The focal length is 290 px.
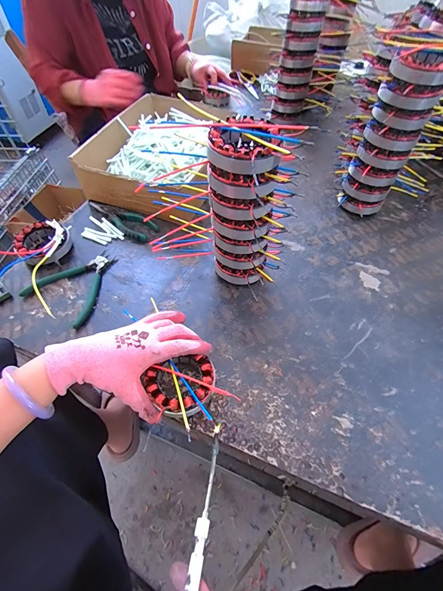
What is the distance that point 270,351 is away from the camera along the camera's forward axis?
41.5cm

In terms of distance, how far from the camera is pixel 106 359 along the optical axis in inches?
12.51

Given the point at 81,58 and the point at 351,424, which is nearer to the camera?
the point at 351,424

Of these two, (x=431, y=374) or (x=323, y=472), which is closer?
(x=323, y=472)

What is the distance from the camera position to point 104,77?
2.387ft

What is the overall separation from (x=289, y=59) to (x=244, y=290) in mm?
627

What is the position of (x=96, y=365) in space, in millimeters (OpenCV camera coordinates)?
(-135, 76, 313)

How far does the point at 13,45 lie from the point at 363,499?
140.7 centimetres

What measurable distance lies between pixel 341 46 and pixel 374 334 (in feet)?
2.805

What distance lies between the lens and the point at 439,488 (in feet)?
1.044

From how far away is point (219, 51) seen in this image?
1218 mm

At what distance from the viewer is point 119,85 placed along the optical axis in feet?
2.384

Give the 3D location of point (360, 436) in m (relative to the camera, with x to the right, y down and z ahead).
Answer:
(0.167, 0.169, 0.350)

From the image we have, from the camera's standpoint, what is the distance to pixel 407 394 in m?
0.380

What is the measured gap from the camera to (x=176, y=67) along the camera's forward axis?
1.030 meters

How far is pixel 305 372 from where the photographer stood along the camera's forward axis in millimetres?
398

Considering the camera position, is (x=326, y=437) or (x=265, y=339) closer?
(x=326, y=437)

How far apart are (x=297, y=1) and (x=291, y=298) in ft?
2.222

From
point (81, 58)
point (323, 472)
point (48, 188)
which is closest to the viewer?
point (323, 472)

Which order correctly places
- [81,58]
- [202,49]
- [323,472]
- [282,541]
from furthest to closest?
1. [202,49]
2. [81,58]
3. [282,541]
4. [323,472]

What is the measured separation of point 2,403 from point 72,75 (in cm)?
86.4

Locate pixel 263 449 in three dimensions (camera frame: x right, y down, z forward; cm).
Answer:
(4.9, 18.0, 34.0)

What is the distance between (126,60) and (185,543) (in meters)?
1.339
